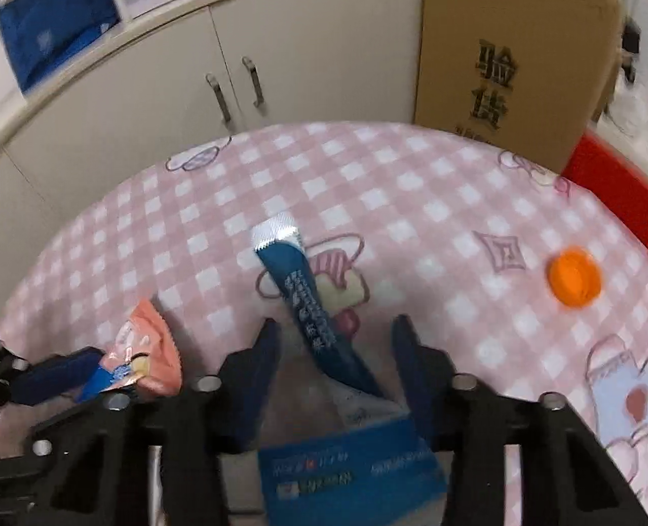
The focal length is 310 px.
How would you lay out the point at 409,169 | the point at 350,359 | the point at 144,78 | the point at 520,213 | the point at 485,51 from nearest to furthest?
the point at 350,359, the point at 520,213, the point at 409,169, the point at 144,78, the point at 485,51

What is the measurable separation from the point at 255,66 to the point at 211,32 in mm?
109

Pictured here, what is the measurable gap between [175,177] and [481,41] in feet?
2.207

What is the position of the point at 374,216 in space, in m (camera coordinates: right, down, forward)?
(0.025, -0.023, 0.155)

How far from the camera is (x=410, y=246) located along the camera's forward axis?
14.4 cm

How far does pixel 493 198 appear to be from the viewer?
0.499ft

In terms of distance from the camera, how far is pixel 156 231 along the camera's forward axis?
167 mm

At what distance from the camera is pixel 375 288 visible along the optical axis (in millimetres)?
136

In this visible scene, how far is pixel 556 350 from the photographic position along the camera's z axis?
109 mm

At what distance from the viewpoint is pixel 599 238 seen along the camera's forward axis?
0.428 ft

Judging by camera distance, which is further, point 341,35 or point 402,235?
point 341,35

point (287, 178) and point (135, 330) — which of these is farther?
point (287, 178)

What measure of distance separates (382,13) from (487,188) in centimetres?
60.6

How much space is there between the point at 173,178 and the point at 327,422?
174mm

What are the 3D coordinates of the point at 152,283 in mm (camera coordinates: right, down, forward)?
(-92, 12, 150)

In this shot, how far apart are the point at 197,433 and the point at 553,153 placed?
0.784 meters

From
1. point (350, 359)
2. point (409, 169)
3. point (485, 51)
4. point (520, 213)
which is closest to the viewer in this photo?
point (350, 359)

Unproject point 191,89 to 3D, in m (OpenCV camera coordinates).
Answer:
(-0.216, -0.273, 0.413)

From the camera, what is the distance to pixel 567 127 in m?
0.468

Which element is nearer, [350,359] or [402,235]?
[350,359]

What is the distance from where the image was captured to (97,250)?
16.7cm

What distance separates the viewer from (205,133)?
1.605ft

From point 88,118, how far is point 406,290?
0.482m
